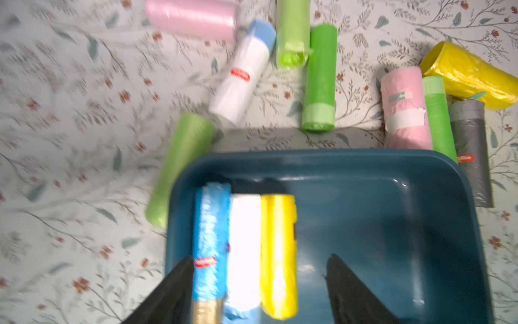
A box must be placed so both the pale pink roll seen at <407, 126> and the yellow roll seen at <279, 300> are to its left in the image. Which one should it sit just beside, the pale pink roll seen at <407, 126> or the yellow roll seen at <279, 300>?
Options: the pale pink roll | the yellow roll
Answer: the pale pink roll
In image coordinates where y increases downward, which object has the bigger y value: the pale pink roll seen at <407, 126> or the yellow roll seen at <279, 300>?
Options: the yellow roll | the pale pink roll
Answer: the yellow roll
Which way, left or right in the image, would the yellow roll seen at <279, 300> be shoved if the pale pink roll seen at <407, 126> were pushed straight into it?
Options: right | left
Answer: left
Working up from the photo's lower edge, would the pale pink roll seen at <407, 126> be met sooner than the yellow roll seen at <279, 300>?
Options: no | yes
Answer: no
